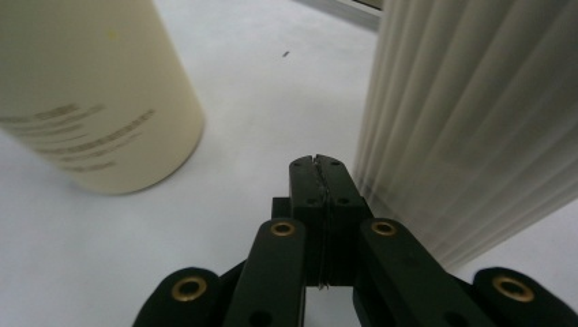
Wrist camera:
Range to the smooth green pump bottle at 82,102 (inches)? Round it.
4
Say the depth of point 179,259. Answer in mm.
131
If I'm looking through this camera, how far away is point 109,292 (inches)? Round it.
5
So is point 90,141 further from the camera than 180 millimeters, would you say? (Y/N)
N
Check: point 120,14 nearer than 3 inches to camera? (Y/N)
N
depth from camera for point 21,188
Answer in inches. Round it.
6
